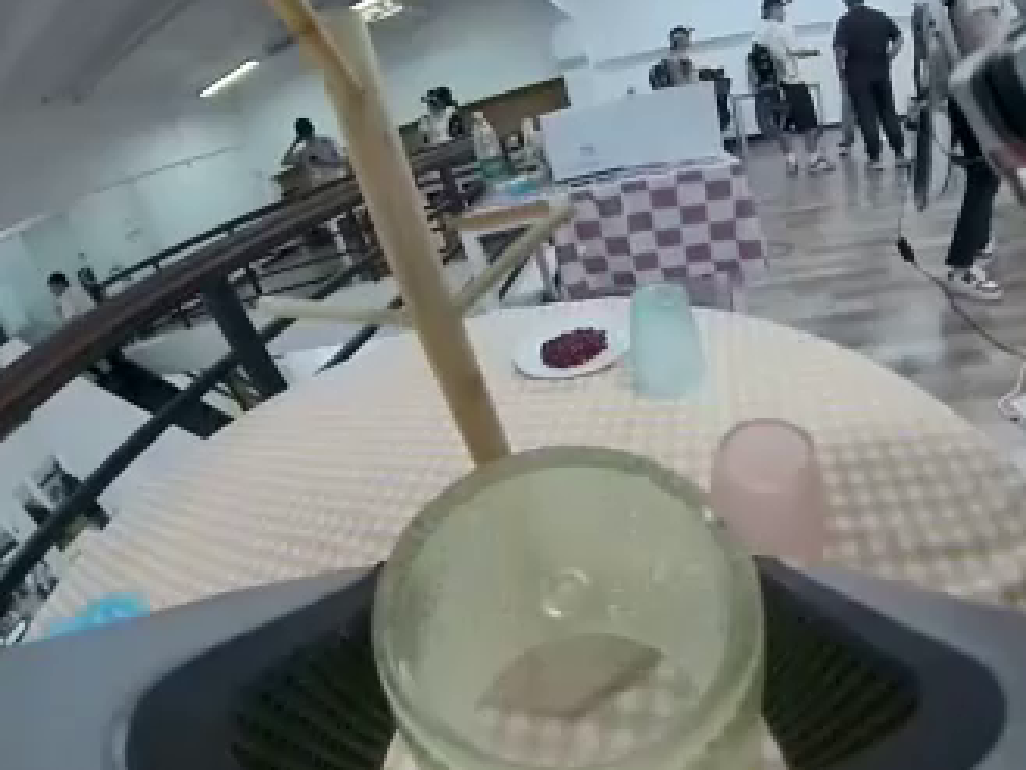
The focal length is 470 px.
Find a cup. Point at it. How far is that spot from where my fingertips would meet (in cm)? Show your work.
Where the fingertips would meet: pixel (618, 552), depth ~ 11.0 cm
Cup: pixel (665, 341), depth ~ 44.5 cm
Forward = object depth - fingertip depth = 44.5 - 11.0 = 33.5 cm
Right of the fingertips ~ 6.8 cm
Down from the fingertips ~ -4.8 cm
Distance = sqrt(forward**2 + right**2 + down**2) = sqrt(33.5**2 + 6.8**2 + (-4.8)**2) = 34.5 cm
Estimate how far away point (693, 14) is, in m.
4.914
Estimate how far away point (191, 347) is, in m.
4.340
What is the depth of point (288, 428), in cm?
57.8
